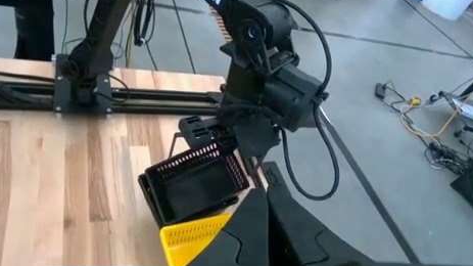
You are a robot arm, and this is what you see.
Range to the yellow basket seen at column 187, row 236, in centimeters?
57.2
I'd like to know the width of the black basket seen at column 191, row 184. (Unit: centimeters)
11.8
